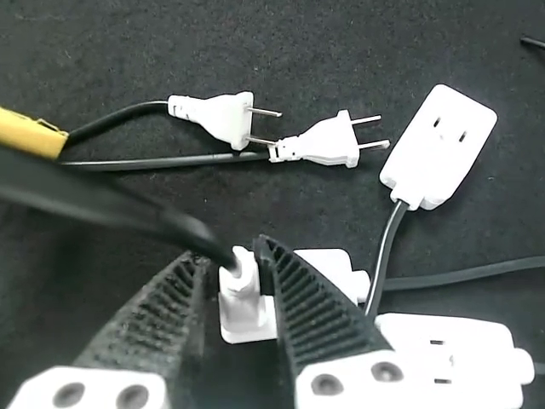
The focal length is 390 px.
Estimate the camera's range to the white outlet socket located at (438, 145). Use cm. -> 16.2
Report the depth value at the white plug located at (243, 299). Use cm. -> 11.8
Quick one: depth of point (261, 37)? Use cm. -> 19.9
Please estimate how far the white plug located at (243, 299) lies from the white outlet socket located at (438, 145). Use cm. -> 10.4
Give me the depth of point (316, 129). Use cm. -> 17.0
What is the distance between the camera and point (196, 281)? Use cm. -> 10.6
I'd like the distance from the camera to point (541, 370). Use cm. -> 14.5
